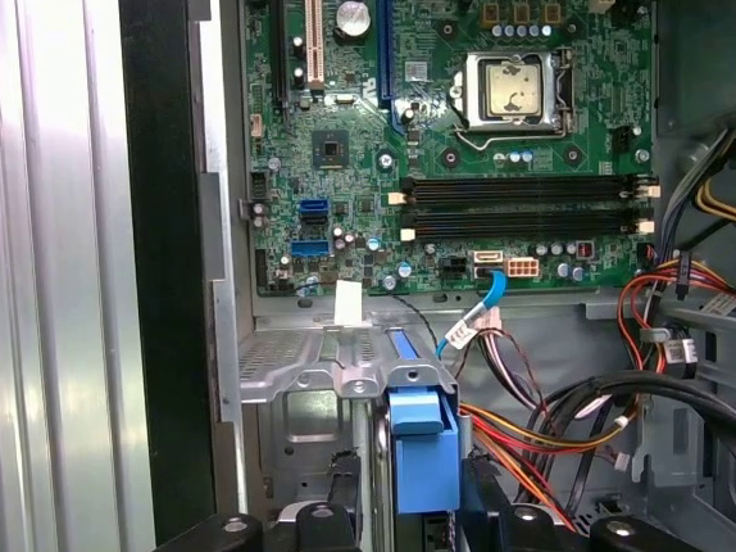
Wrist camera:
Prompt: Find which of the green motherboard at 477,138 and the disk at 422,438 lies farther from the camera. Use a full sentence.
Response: Of the green motherboard at 477,138 and the disk at 422,438, the more distant from the viewpoint is the green motherboard.

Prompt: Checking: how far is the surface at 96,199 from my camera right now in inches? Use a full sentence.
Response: The range from the camera to the surface at 96,199 is 12.4 inches.

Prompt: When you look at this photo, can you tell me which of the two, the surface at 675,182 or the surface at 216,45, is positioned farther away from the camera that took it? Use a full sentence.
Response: Comparing the surface at 675,182 with the surface at 216,45, the object at greater depth is the surface at 675,182.

